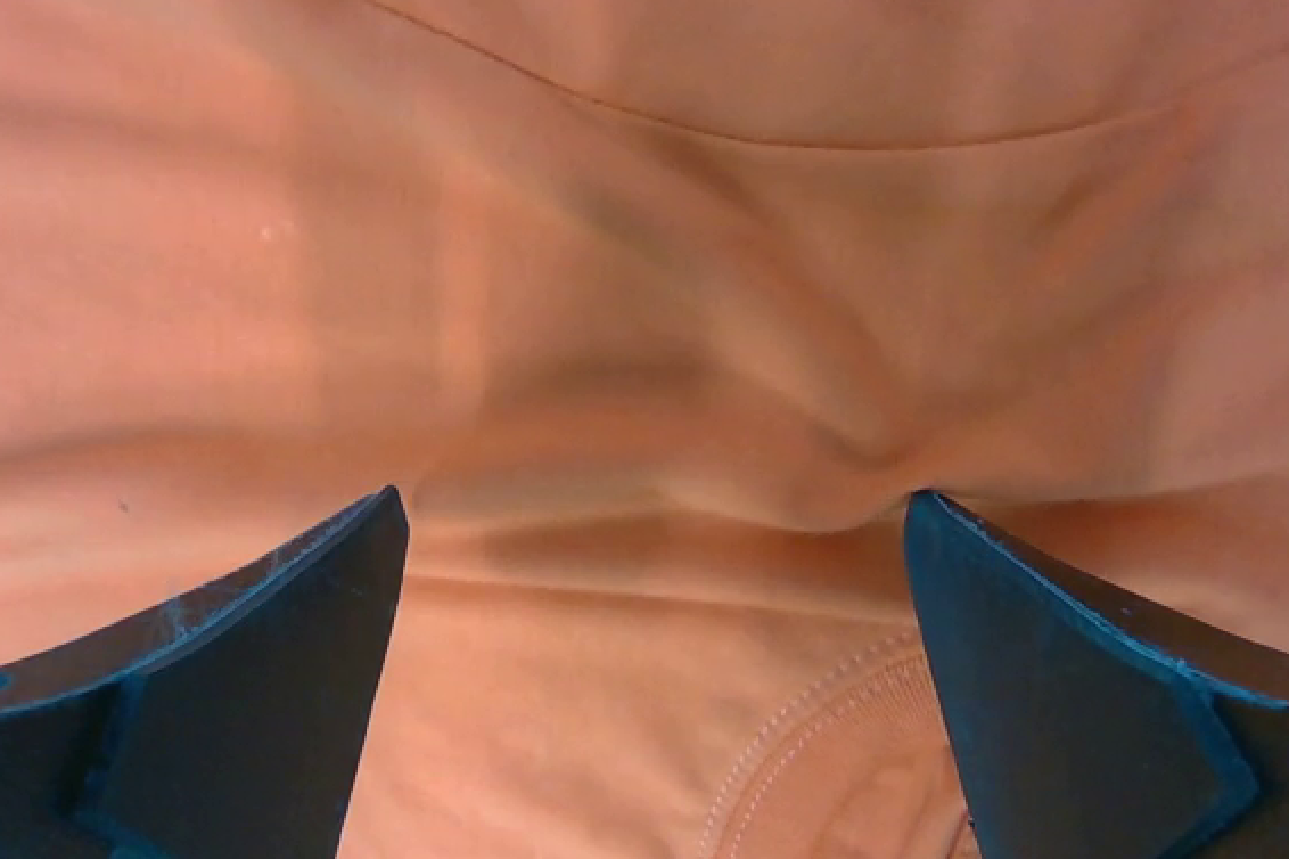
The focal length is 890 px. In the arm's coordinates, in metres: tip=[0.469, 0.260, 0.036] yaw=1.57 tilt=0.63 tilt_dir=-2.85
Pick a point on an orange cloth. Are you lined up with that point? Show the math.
Orange cloth: pixel (663, 206)
Where the gripper would land, going straight down: (673, 477)
Gap right in the image ~ -0.001 m
Gap up in the image ~ 0.050 m
Image right, in the arm's axes = (cos(yaw), sin(yaw)) = (cos(1.57), sin(1.57)) = (0.001, 1.000)
Image up, in the arm's axes = (-sin(yaw), cos(yaw)) = (-1.000, 0.001)
Move = gap right * image right + gap up * image up = -0.001 * (0.001, 1.000) + 0.050 * (-1.000, 0.001) = (-0.050, -0.001) m
New position = tip + move = (0.469, 0.260) + (-0.050, -0.001) = (0.419, 0.259) m
Length of the move = sqrt((-0.050)**2 + (-0.001)**2) = 0.050 m
Lined up (within 0.02 m)? 0.050 >= 0.02, so no
